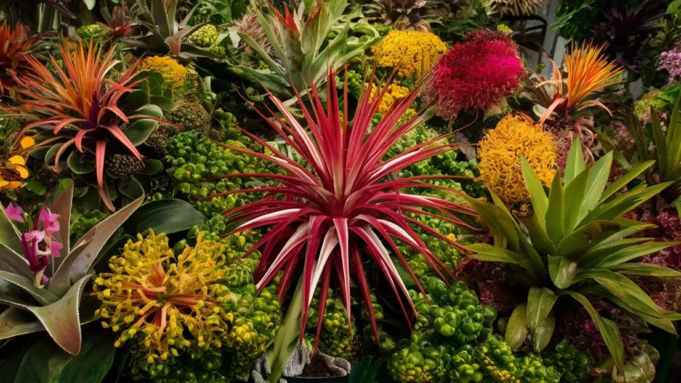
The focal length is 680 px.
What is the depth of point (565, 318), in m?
1.108
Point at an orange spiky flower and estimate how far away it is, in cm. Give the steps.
Pixel: (79, 103)
Opposite edges: (33, 57), (139, 160)
Apparent size = sqrt((139 - 33)**2 + (160 - 57)**2) = 148 px
Actual size ~ 25.9 cm
Depth = focal length * actual size / apparent size = 680 * 25.9 / 148 = 119.0 cm
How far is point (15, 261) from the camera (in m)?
1.010
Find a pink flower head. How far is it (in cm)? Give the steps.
Pixel: (475, 74)
Opposite edges: (435, 102), (515, 45)
Apparent size = sqrt((515 - 435)**2 + (102 - 45)**2) = 98 px
Actual size ~ 20.2 cm
Depth = focal length * actual size / apparent size = 680 * 20.2 / 98 = 140.2 cm
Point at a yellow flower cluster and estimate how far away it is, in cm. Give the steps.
Pixel: (166, 296)
Opposite edges: (93, 293), (230, 298)
Apparent size = sqrt((230 - 93)**2 + (298 - 293)**2) = 137 px
Actual size ~ 19.8 cm
Depth = focal length * actual size / apparent size = 680 * 19.8 / 137 = 98.3 cm
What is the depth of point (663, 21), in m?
1.820
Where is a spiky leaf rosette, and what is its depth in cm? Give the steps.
Pixel: (341, 199)
Opposite edges: (304, 326), (384, 87)
Apparent size = sqrt((384 - 304)**2 + (326 - 87)**2) = 252 px
Actual size ~ 41.6 cm
Depth = focal length * actual size / apparent size = 680 * 41.6 / 252 = 112.3 cm
